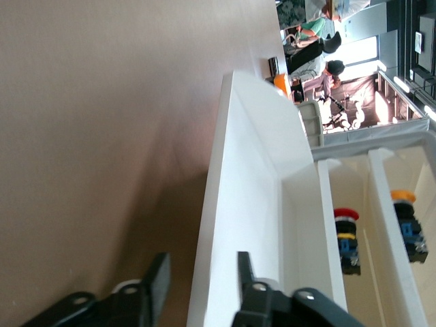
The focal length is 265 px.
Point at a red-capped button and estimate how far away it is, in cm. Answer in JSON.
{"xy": [346, 231], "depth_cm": 32.8}
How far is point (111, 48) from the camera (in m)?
0.232
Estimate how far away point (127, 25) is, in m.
0.255
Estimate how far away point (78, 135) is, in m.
0.189
